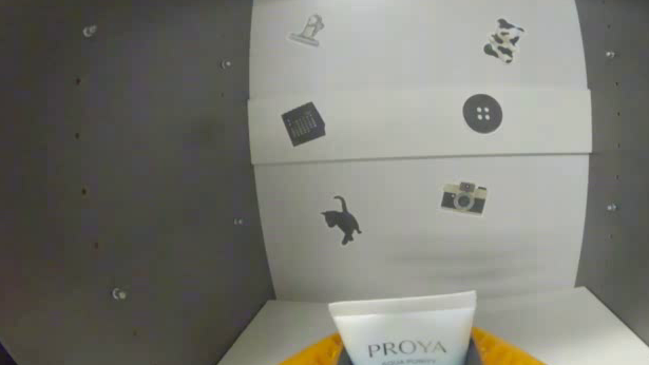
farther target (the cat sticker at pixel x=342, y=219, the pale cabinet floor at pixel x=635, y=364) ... The cat sticker
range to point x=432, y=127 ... 31 cm
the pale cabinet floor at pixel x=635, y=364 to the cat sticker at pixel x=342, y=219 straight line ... 31 cm
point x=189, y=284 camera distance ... 23 cm
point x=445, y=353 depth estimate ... 11 cm
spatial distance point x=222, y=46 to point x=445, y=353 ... 31 cm
